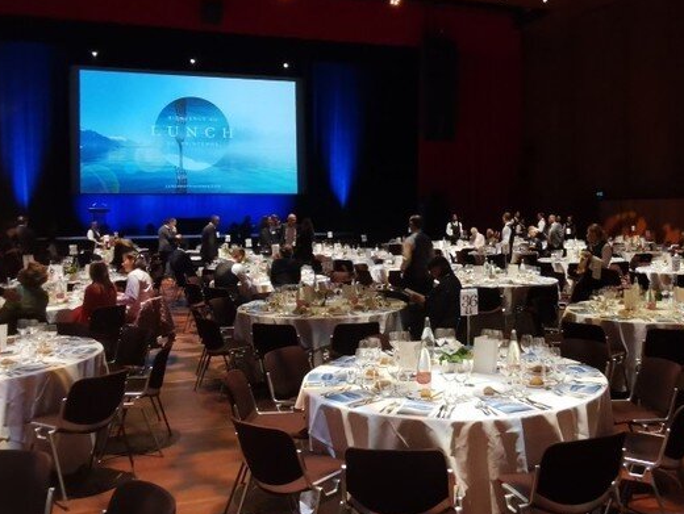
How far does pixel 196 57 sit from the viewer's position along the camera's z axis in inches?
714

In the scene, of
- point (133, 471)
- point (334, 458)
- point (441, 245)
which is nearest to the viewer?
point (334, 458)

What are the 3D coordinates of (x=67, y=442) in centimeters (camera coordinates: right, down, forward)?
(-191, 130, 562)

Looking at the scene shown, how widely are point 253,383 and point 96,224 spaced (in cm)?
972

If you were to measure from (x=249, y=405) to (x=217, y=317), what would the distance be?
12.3 ft

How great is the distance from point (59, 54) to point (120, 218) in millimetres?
3856

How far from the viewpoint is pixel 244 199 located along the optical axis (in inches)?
753

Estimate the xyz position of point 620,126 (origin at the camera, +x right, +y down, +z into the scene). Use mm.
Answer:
(7113, -3322, 18603)

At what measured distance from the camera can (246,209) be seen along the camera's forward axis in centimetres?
1923

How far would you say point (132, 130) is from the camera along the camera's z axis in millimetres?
17904

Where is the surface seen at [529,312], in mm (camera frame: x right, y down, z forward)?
(1986, 577, 7824)

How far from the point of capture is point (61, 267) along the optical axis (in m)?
11.8

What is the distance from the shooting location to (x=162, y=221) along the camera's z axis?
60.9 feet

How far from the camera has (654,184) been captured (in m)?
17.7

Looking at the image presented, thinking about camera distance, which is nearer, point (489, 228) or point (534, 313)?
point (534, 313)

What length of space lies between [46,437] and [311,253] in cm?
778

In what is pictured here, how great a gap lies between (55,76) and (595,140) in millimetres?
13087

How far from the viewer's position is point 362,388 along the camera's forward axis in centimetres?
434

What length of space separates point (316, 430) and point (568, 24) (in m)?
18.1

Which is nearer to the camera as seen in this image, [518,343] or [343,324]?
[518,343]

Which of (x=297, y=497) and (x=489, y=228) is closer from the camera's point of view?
(x=297, y=497)

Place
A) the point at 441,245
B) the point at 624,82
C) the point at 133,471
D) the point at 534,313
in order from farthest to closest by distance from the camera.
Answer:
the point at 624,82 > the point at 441,245 > the point at 534,313 > the point at 133,471

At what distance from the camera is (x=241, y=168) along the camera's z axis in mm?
18753
